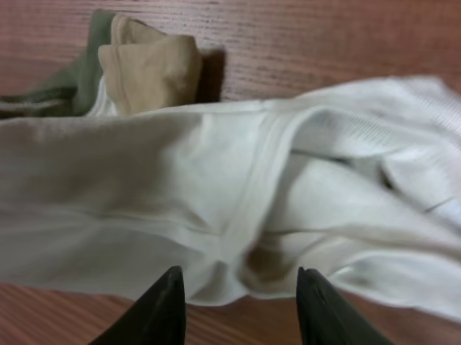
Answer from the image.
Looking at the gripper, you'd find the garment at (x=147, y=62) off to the left in this shot.
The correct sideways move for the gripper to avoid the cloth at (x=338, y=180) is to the left.
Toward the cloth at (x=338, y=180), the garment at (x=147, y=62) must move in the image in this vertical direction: down.
